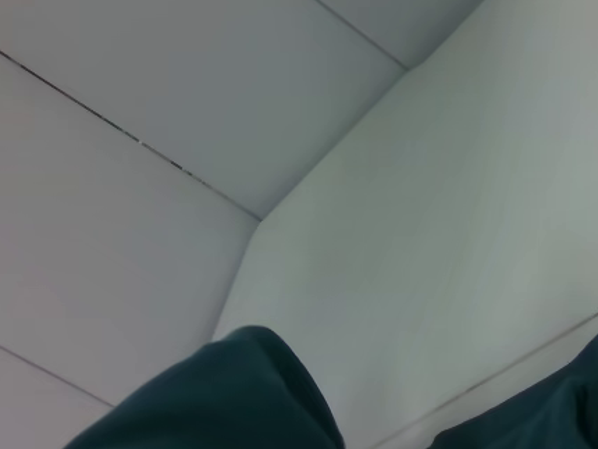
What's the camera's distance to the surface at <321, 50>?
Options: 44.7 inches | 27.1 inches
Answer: 44.7 inches
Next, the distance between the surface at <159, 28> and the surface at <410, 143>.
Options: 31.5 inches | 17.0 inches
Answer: 17.0 inches
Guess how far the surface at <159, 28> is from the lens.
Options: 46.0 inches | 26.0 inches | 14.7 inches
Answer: 46.0 inches
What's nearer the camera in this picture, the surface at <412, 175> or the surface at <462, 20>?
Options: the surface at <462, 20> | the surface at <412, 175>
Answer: the surface at <412, 175>
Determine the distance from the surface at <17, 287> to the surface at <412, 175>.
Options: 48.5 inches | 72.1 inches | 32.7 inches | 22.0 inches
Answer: 22.0 inches
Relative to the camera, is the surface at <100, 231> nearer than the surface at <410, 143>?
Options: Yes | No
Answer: No
